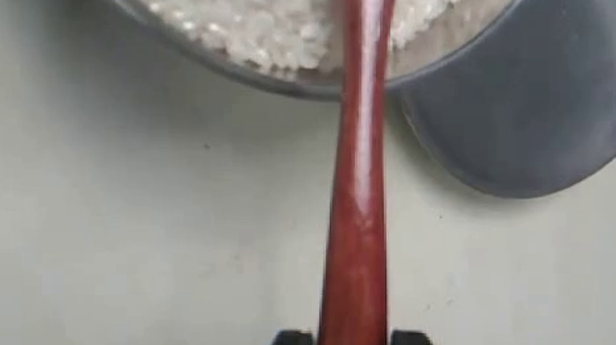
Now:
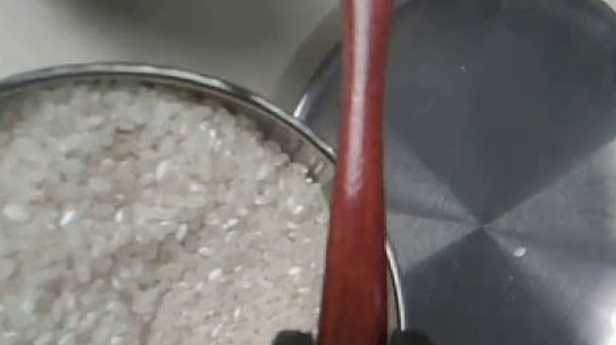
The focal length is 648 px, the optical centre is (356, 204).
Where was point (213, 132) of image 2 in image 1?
out of view
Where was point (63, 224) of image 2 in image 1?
out of view
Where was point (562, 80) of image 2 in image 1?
out of view
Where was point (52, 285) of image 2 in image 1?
out of view
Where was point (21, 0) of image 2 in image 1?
out of view
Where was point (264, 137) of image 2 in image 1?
out of view
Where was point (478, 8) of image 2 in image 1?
out of view
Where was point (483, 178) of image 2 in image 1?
out of view
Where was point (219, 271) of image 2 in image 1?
out of view
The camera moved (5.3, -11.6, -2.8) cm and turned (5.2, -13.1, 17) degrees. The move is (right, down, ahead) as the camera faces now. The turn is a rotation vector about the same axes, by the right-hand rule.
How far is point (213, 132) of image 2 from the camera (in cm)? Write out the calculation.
Match in image 1: out of view, so can't triangulate
Depth by eye ≈ 14.6 cm
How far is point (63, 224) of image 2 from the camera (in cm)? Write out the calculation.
Match in image 1: out of view, so can't triangulate
Depth by eye ≈ 13.5 cm
